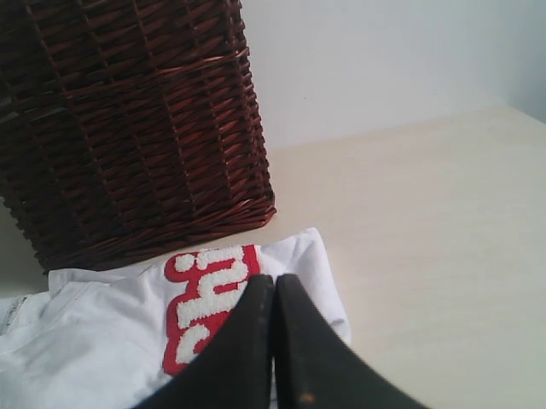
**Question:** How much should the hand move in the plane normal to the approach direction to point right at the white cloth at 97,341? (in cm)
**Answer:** 14.2 cm to the left, then 16.6 cm down

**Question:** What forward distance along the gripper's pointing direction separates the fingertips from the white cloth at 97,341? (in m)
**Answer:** 0.183 m

